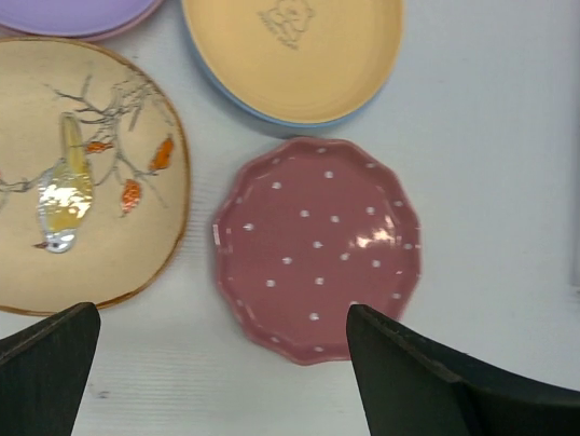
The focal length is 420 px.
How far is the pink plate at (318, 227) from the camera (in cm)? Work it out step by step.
Physical span ≈ 18.8 cm
Edges: (228, 302), (405, 196)
Apparent span = sqrt((405 - 228)^2 + (302 - 196)^2) = 206 px
Depth = focal length * physical span / apparent span = 420 * 18.8 / 206 = 38.3 cm
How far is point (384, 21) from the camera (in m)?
0.376
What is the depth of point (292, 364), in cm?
37.4
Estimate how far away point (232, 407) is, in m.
0.359
